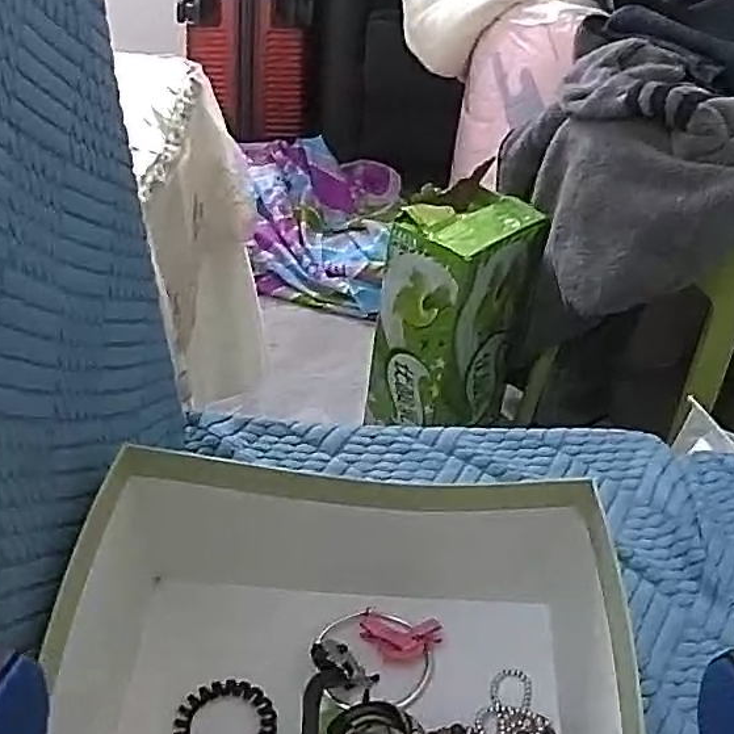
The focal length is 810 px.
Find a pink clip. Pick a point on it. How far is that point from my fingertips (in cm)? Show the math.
Where the fingertips would meet: pixel (367, 638), depth ~ 13.1 cm
Pink clip: pixel (398, 642), depth ~ 42.5 cm
Forward = object depth - fingertip depth = 42.5 - 13.1 = 29.4 cm
Right of the fingertips ~ 1.6 cm
Down from the fingertips ~ 8.1 cm
Straight-line distance = sqrt(forward**2 + right**2 + down**2) = sqrt(29.4**2 + 1.6**2 + 8.1**2) = 30.5 cm
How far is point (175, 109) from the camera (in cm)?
69.7
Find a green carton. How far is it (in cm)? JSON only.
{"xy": [464, 246], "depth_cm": 88.2}
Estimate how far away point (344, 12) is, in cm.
138.4
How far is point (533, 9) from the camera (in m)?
1.020
